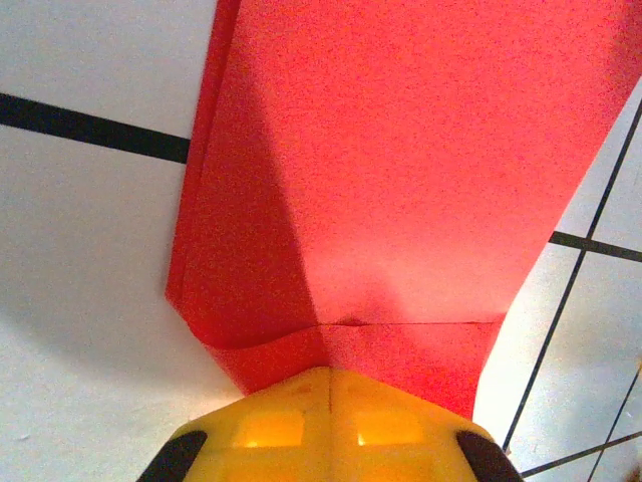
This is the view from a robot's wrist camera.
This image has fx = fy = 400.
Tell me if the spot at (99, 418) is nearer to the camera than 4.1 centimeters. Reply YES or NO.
NO
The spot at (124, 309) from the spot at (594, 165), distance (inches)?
5.4
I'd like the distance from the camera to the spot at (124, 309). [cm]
6.6
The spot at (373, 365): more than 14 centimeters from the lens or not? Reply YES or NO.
NO
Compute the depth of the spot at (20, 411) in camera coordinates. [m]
0.063
